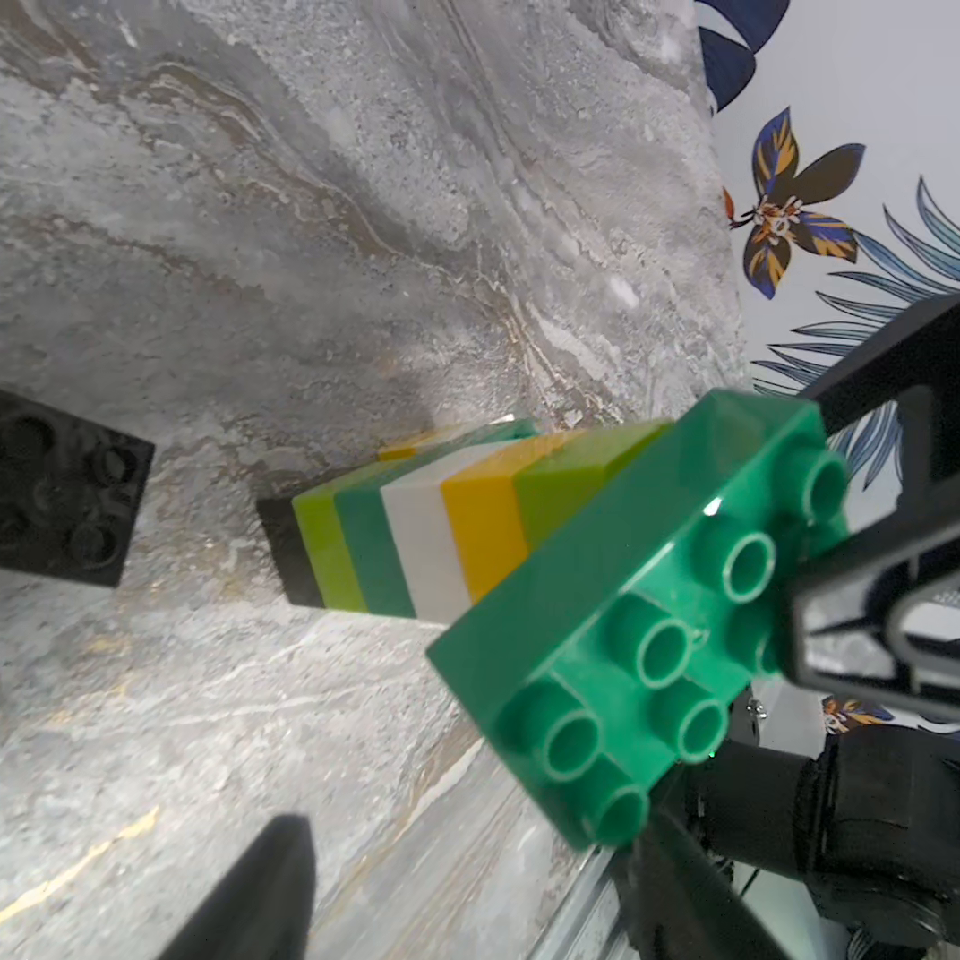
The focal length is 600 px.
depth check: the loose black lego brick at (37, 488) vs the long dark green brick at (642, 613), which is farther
The loose black lego brick
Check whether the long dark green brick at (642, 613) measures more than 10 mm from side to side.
Yes
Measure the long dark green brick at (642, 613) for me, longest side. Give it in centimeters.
6.3 cm
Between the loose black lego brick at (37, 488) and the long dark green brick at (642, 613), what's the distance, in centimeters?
11.7 cm
